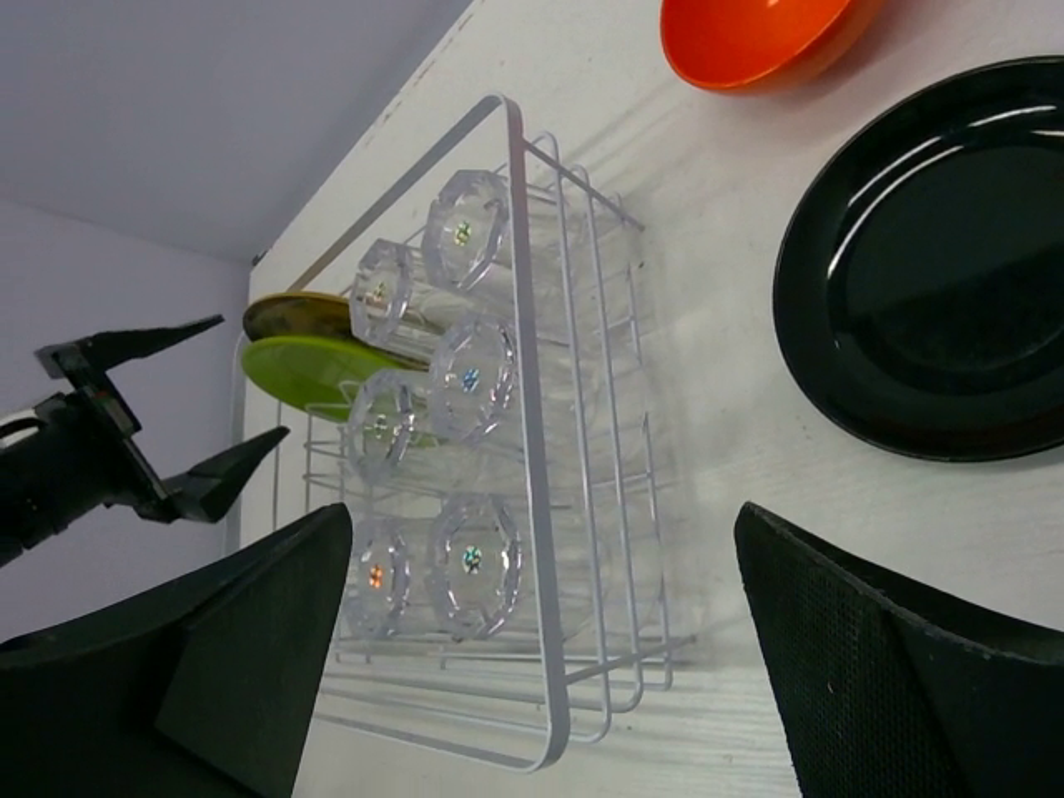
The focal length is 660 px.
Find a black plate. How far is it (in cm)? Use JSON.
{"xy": [918, 298], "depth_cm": 26.2}
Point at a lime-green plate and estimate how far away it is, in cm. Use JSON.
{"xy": [301, 369], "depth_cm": 46.5}
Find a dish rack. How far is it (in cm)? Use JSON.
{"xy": [504, 699], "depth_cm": 42.1}
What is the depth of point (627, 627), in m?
0.360
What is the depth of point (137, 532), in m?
0.820
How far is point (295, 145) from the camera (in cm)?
78.1
